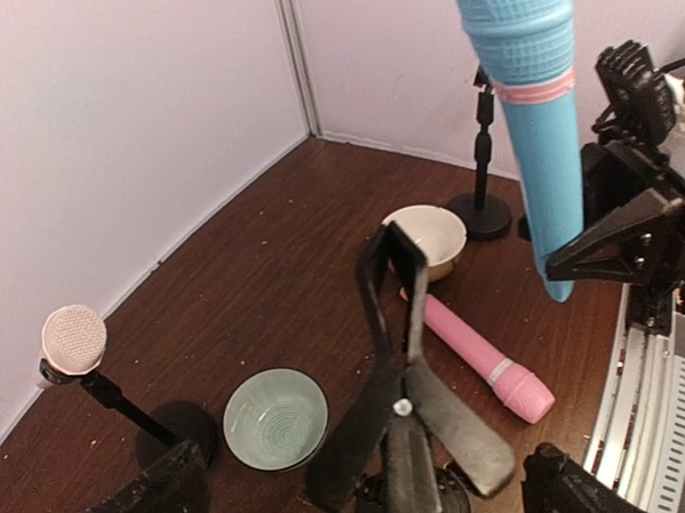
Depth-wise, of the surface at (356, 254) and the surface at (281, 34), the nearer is the surface at (356, 254).
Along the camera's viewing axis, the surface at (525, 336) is 42 cm out.
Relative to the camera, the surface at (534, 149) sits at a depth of 15 cm.
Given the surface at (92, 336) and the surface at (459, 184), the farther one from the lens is the surface at (459, 184).
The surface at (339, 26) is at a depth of 71 cm.
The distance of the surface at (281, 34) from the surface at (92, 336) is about 77 cm.
